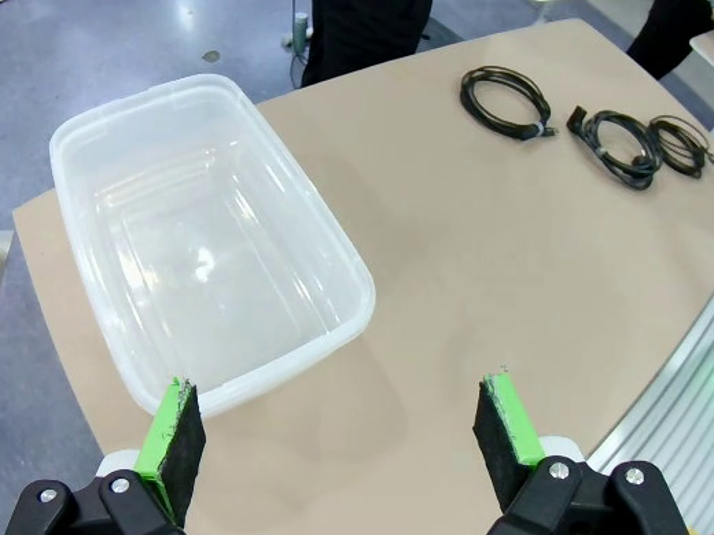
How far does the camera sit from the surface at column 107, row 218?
50.9 cm
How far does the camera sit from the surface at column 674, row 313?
59.5 cm
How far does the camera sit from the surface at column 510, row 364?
51.6 cm
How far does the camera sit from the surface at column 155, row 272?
49.3 cm
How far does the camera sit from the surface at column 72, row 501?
8.5 cm
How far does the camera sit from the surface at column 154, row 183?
54.2 cm
